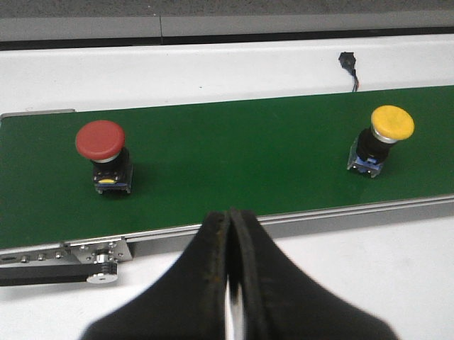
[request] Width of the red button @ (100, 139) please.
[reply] around 3.6 cm
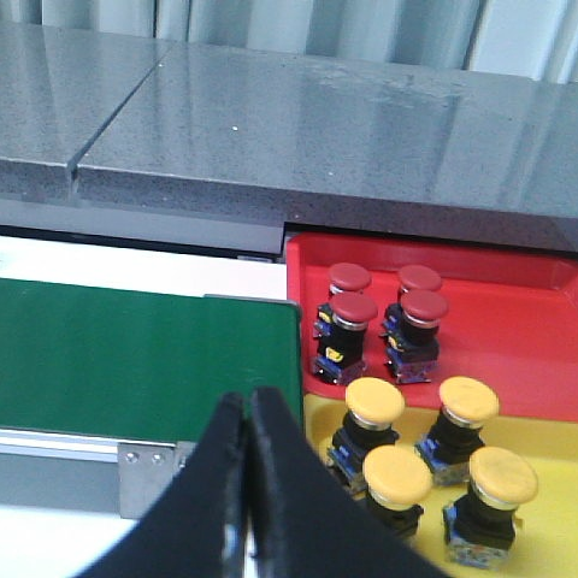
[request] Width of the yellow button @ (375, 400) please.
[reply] around 3.7 cm
